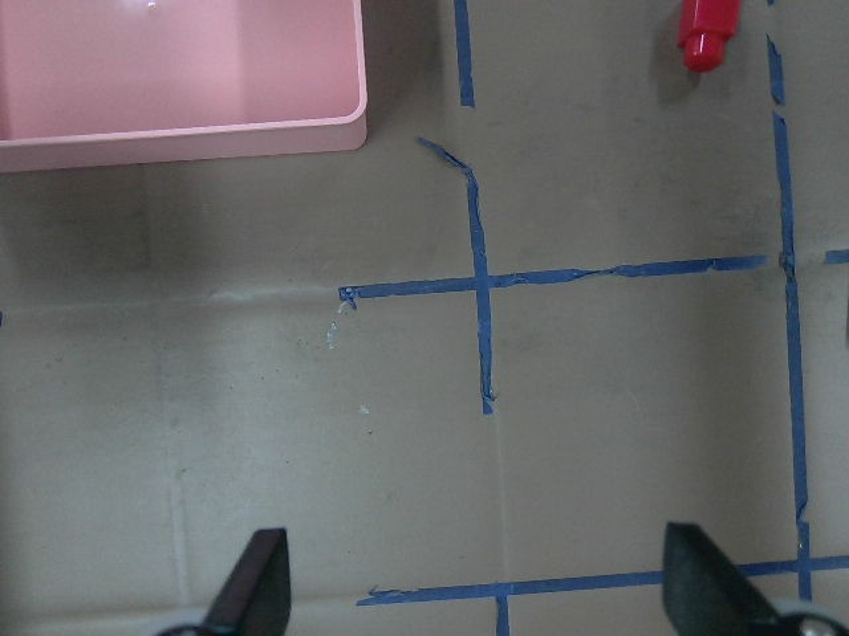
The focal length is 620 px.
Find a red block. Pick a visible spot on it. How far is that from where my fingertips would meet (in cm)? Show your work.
Where the fingertips would meet: pixel (472, 539), depth ≈ 16.0 cm
Red block: pixel (702, 36), depth ≈ 44.1 cm
Ahead = object depth - fingertip depth = 44.1 - 16.0 = 28.1 cm
Right of the fingertips ≈ 18.6 cm
Down from the fingertips ≈ -26.0 cm
Straight-line distance = sqrt(ahead^2 + right^2 + down^2) = sqrt(28.1^2 + 18.6^2 + (-26.0)^2) = 42.6 cm
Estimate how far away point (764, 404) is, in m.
0.476
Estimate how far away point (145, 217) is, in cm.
47.2
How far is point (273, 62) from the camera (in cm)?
46.6
